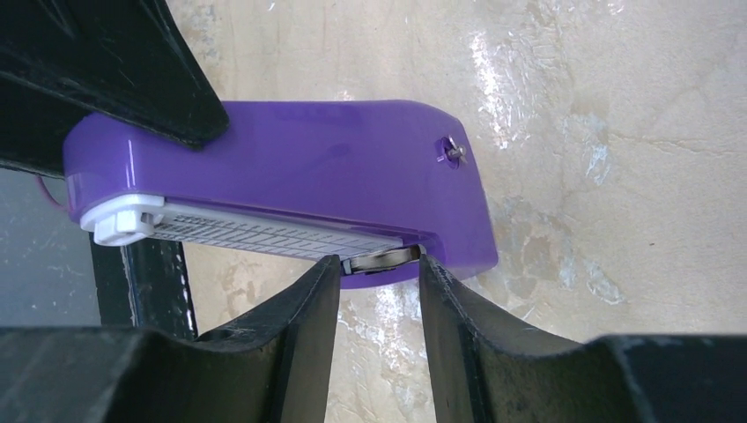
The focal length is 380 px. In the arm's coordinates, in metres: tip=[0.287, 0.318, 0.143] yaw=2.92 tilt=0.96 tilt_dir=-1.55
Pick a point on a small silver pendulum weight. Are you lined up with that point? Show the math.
Small silver pendulum weight: pixel (380, 259)
Going straight down, the gripper lands at: (437, 272)
Error right in the picture ≈ -0.011 m
Error up in the picture ≈ 0.010 m
Picture right, in the arm's axes = (cos(yaw), sin(yaw)) = (cos(2.92), sin(2.92)) = (-0.976, 0.220)
Picture up, in the arm's axes = (-sin(yaw), cos(yaw)) = (-0.220, -0.976)
Move = error right × picture right + error up × picture up = -0.011 × (-0.976, 0.220) + 0.010 × (-0.220, -0.976) = (0.009, -0.012) m
Target = tip + move = (0.287, 0.318) + (0.009, -0.012) = (0.296, 0.306) m
Length of the move = √(0.009² + (-0.012)²) = 0.015 m
Lined up (within 0.02 m)? 0.015 < 0.02, so yes
